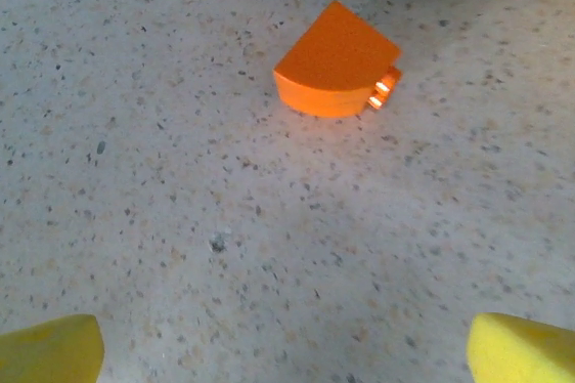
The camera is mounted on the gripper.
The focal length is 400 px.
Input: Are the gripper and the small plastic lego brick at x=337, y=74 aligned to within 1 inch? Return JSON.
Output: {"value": false}
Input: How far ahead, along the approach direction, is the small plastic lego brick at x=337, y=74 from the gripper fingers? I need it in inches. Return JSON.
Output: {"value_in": 2.5}
